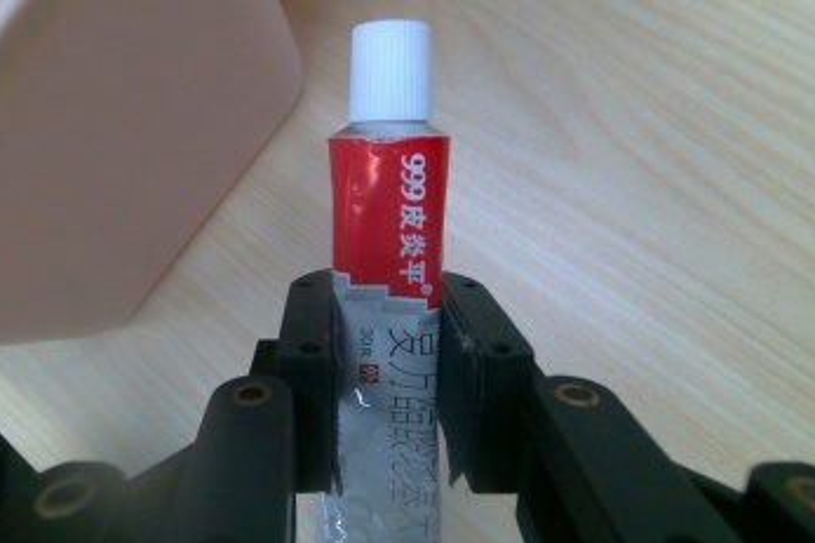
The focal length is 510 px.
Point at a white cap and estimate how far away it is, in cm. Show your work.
Position in the image: (388, 71)
Edges: (351, 70), (428, 70)
Size in the image = 428 - 351 = 77 px
Actual size ≈ 1.3 cm
Depth = focal length * actual size / size in the image = 510 * 1.3 / 77 = 8.6 cm
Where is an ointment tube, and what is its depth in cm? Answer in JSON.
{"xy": [388, 240], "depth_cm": 8.6}
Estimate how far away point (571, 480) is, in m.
0.06
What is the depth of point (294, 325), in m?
0.09
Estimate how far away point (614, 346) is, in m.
0.18
